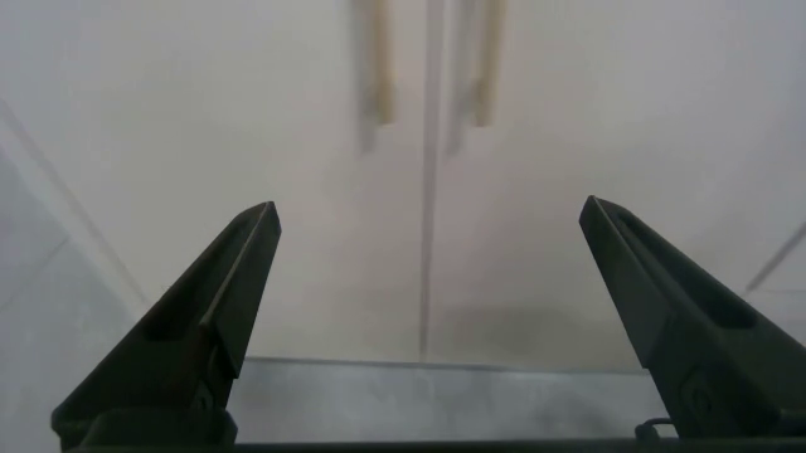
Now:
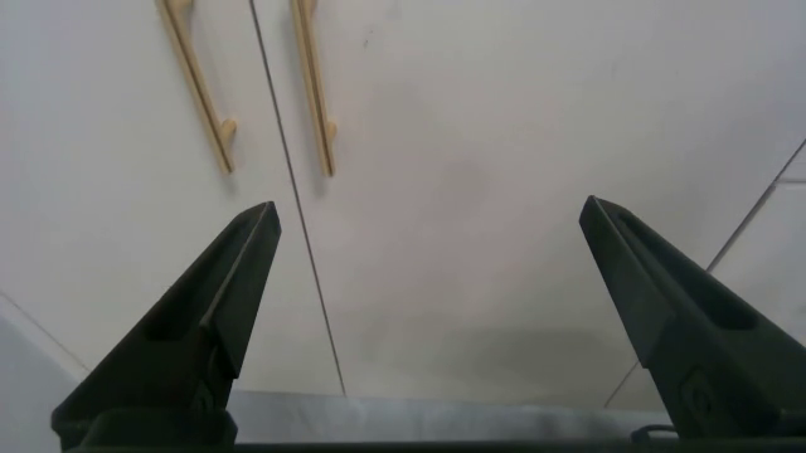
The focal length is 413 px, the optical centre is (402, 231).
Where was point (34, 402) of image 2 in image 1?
hidden
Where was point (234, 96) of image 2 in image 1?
[403, 59]
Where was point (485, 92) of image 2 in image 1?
[630, 56]
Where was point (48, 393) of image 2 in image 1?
hidden
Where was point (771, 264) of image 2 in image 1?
out of view
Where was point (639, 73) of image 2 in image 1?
[771, 37]
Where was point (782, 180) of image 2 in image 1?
out of view
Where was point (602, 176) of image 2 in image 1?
[715, 136]
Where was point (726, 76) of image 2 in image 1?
out of view
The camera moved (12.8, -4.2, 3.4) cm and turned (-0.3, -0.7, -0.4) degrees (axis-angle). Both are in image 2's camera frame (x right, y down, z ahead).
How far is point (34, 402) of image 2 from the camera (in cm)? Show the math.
Same point in image 1: hidden, so can't triangulate
Estimated depth ≈ 58.9 cm
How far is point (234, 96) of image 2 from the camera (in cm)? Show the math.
Same point in image 1: (403, 59)
Lens distortion: small
Without the rotation = (403, 59) rotated by (0.3, 0.7, 0.4) degrees = (409, 56)
Disparity in x = 409 - 234 = 175 px
Pixels from centre = 409 - 402 = 7 px
Depth = (focal length · move right - pixels from centre · move ahead) / disparity = (413 · 12.8 - 7 · 3.4) / 175 = (5286.4 - 23.8) / 175 = 5262.6 / 175 = 30.1 cm
